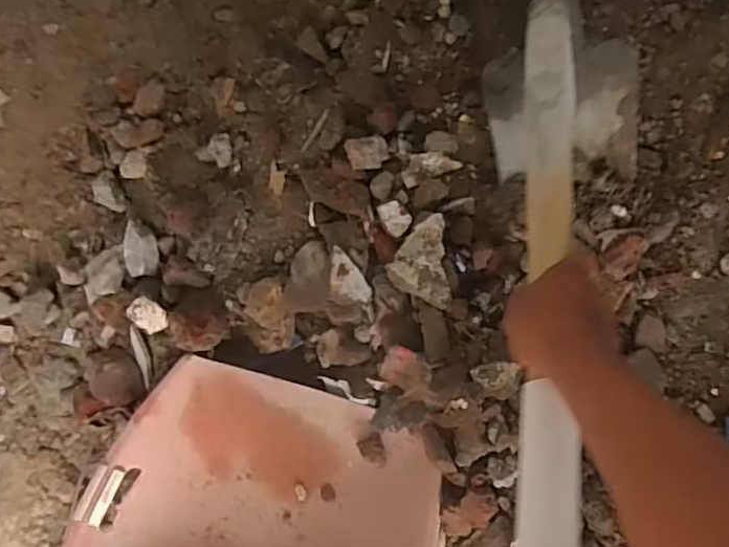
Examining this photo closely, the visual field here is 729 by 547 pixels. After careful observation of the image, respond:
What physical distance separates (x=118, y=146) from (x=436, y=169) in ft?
1.64

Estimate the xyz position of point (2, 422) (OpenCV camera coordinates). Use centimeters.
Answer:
(-55.8, 24.1, 101.9)

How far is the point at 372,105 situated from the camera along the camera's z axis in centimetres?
84.8

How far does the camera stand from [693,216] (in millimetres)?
731

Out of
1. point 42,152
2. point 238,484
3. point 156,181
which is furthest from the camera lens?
point 42,152

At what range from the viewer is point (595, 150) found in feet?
2.33

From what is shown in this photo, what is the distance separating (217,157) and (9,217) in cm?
39.3

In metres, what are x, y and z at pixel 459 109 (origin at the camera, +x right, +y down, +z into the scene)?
(0.136, -0.223, 0.843)

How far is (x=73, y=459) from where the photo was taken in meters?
0.95

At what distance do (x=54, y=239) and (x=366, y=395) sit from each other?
0.58 metres

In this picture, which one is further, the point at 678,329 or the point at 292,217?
the point at 292,217

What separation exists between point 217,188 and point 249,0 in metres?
0.28

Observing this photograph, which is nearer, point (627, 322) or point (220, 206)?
point (627, 322)

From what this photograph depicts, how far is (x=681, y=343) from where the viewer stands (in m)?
0.72

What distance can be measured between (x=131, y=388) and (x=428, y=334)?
0.45 metres

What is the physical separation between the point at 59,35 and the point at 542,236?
88.7cm

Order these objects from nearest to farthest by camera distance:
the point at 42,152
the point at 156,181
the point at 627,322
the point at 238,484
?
the point at 627,322 < the point at 238,484 < the point at 156,181 < the point at 42,152

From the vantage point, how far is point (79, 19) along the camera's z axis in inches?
40.86

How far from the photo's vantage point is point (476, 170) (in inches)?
32.52

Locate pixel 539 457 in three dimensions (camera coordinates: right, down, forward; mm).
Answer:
(126, 132, 406)

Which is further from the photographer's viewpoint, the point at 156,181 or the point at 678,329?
the point at 156,181

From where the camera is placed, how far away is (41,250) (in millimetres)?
1051

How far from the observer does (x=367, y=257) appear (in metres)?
0.81
